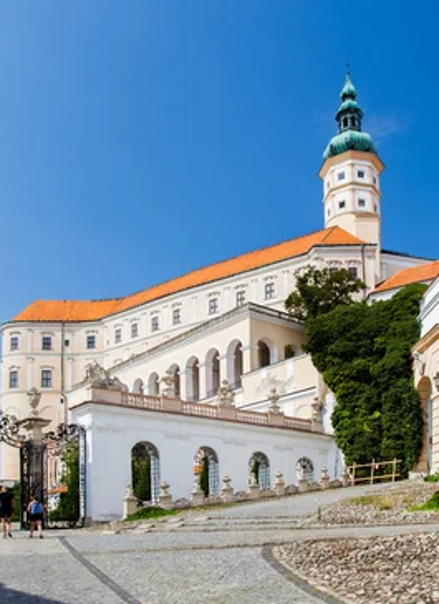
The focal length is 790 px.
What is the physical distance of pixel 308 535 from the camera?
52.4 ft

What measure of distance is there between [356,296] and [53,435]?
135ft

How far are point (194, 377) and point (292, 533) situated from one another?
54.6m

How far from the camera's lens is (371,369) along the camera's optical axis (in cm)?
4642

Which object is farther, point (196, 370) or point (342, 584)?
point (196, 370)

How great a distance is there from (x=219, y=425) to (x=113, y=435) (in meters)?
6.59

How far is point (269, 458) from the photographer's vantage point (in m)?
38.8

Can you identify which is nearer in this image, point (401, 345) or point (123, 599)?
point (123, 599)

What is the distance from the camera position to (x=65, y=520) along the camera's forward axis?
31.3 m

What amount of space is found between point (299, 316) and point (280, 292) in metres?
9.75

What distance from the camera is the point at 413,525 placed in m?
17.4

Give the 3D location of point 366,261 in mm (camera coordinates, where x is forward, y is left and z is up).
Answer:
(70483, -13267, 3630)

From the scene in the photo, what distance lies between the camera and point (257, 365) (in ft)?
202

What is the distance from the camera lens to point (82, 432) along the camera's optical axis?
98.0 ft

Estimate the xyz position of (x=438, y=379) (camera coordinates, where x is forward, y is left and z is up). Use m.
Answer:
(39.84, -11.18, -3.95)

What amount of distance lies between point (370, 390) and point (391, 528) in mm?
29644

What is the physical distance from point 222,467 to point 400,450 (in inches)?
499

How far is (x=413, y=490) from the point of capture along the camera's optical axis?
2951cm

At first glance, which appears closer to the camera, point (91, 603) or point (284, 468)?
point (91, 603)

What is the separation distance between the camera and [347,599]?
8185 millimetres

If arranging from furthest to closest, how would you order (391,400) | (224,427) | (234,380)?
(234,380), (391,400), (224,427)

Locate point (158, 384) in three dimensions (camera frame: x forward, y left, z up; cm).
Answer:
(7385, 568, -767)

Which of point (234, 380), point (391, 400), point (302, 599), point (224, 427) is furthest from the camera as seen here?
point (234, 380)
